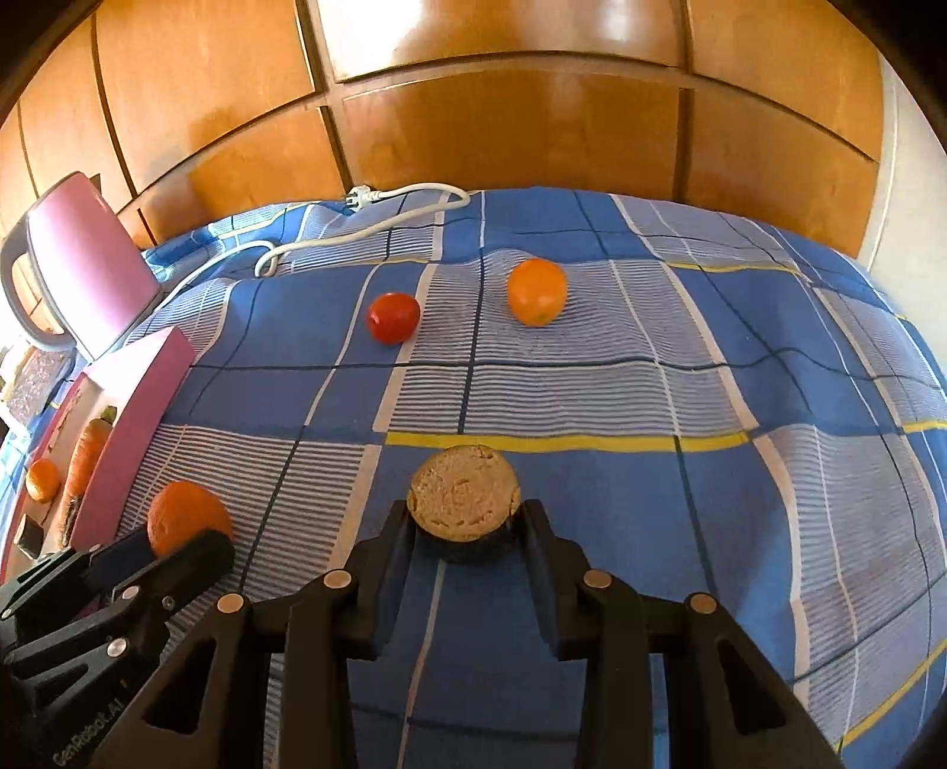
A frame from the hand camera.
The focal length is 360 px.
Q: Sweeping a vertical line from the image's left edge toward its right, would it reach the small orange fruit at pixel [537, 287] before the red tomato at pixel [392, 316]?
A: no
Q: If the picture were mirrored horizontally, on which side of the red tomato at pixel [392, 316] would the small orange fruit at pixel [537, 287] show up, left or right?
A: left
